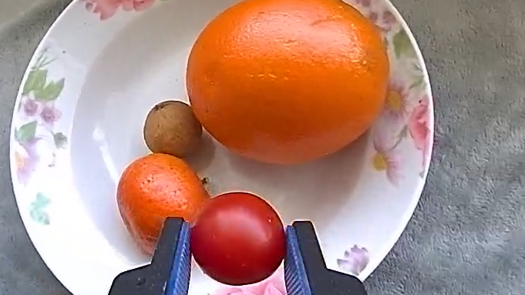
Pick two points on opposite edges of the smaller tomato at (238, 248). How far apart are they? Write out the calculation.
Real size ≈ 2.4 cm
Edges: (238, 192), (238, 286)
Size in the image = 286 − 192 = 94 px
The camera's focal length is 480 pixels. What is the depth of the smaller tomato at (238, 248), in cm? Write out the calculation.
Distance = focal length × real size ÷ size in the image = 480 × 2.4 ÷ 94 = 12.3 cm
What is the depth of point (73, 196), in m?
0.197
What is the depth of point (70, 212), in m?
0.192
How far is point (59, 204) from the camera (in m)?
0.193
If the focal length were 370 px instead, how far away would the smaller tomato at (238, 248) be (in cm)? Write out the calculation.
Distance = focal length × real size ÷ size in the image = 370 × 2.4 ÷ 94 = 9.4 cm
